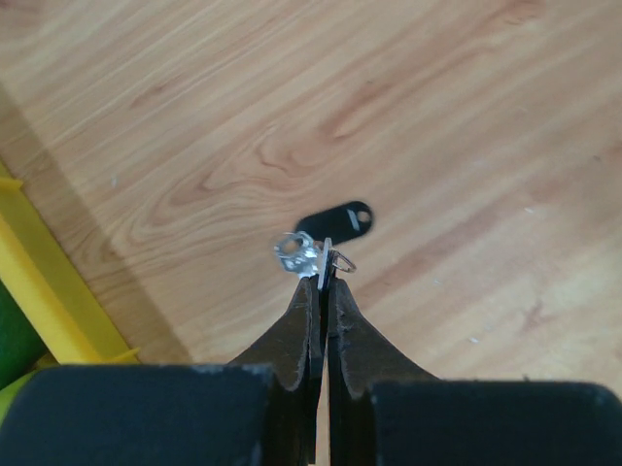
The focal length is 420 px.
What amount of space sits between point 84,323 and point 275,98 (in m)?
0.168

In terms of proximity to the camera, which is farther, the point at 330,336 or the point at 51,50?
the point at 51,50

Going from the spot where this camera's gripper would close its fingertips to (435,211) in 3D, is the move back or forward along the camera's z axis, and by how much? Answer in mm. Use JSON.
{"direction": "forward", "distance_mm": 96}

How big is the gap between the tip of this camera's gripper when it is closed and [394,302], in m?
0.109

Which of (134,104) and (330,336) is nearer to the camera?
(330,336)

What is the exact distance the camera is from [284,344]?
8.8 cm

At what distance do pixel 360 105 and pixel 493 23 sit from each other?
92 mm

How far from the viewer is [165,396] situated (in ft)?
0.106

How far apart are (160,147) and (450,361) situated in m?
0.218

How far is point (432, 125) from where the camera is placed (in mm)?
246

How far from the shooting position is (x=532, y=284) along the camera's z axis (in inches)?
9.37

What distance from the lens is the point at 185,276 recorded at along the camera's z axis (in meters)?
0.260

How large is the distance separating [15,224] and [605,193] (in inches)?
13.11

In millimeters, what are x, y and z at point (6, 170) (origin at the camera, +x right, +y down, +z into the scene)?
(-190, -39, 267)

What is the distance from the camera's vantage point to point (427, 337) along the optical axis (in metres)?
0.244

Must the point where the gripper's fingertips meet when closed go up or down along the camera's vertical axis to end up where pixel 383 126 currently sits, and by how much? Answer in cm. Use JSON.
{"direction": "up", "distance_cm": 8.2}

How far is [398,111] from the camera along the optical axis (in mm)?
249

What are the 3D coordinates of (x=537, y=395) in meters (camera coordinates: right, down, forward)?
(0.018, 0.013, 0.032)

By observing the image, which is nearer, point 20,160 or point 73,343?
point 73,343

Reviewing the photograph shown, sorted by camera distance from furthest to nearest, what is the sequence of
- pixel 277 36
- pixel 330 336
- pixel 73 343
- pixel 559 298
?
pixel 277 36, pixel 559 298, pixel 73 343, pixel 330 336

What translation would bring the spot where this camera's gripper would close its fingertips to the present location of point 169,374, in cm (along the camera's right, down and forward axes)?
(-1.6, -0.8, -11.5)

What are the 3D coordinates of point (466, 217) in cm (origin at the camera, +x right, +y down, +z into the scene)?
(9.1, -0.9, 24.3)

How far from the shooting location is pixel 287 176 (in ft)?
0.836

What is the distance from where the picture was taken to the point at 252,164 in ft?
0.844

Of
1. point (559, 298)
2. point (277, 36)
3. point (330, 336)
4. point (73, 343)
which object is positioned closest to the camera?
point (330, 336)

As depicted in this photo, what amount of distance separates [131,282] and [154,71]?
13.2cm

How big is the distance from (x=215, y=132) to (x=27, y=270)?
0.124 metres
